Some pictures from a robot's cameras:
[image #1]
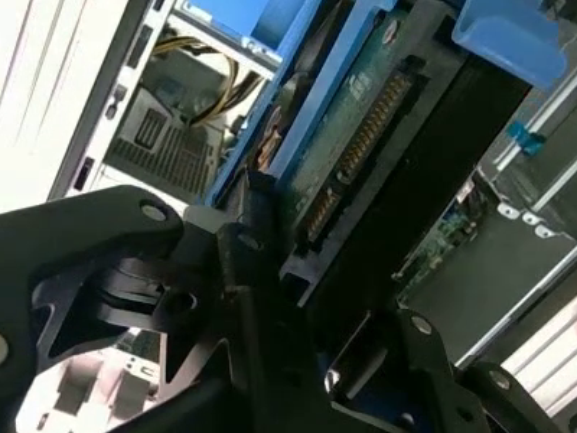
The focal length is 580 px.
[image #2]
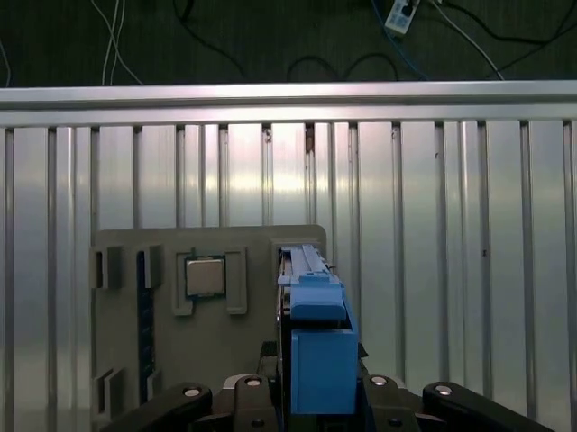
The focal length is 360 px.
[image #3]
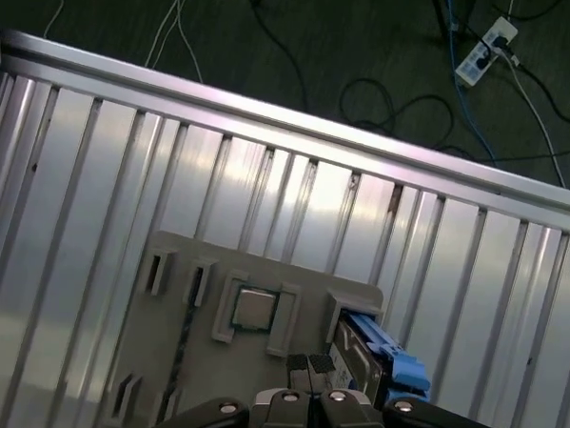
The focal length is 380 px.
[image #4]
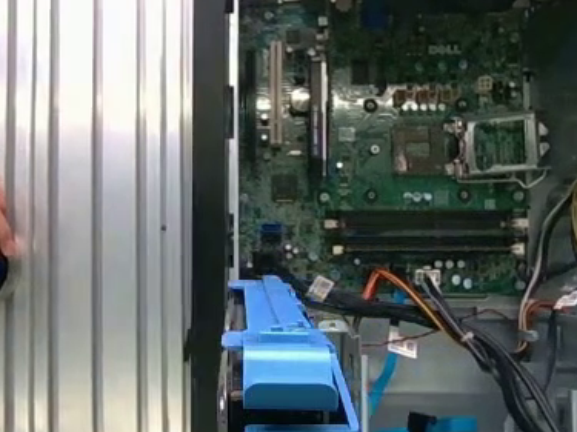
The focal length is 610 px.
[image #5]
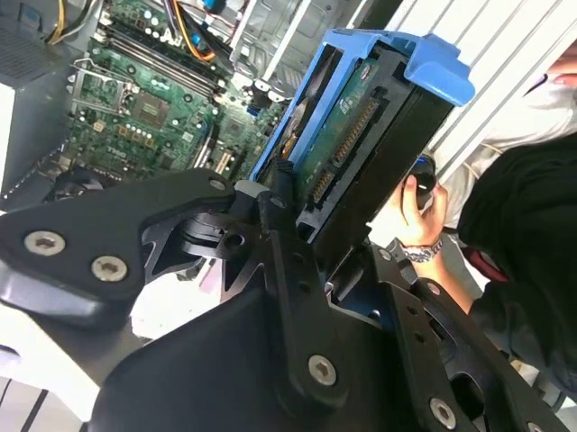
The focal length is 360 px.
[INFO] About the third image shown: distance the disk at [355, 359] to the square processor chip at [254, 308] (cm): 11.5
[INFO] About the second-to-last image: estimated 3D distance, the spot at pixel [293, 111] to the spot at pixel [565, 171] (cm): 21.3
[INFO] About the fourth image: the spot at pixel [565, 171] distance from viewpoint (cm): 47.9
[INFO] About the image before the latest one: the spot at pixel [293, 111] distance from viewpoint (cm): 50.7
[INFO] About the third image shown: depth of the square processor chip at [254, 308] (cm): 31.4
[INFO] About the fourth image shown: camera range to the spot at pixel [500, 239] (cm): 49.7
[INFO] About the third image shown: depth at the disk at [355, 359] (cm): 22.1
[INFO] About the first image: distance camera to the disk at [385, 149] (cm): 11.4
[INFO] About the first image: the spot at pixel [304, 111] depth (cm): 16.0
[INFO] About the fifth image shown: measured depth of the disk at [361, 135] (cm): 11.1
